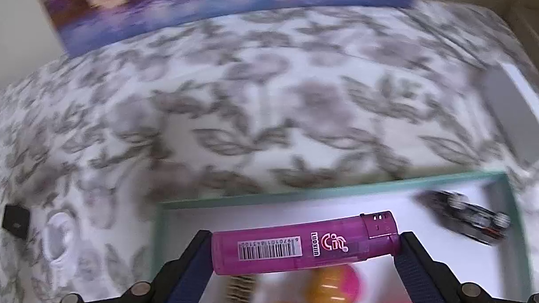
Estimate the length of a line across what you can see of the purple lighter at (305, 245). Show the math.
Physical size: about 1.9 cm
Edge pixels: (302, 223), (308, 267)
Size in the image = sqrt((308 - 302)^2 + (267 - 223)^2) = 44 px
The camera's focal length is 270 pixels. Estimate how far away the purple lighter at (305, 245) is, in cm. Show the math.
Depth = focal length * physical size / size in the image = 270 * 1.9 / 44 = 11.7 cm
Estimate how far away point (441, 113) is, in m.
0.249
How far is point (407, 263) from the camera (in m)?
0.099
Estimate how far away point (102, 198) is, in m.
0.224
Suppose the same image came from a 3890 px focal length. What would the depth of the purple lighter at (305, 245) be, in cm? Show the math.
Depth = focal length * physical size / size in the image = 3890 * 1.9 / 44 = 168.0 cm
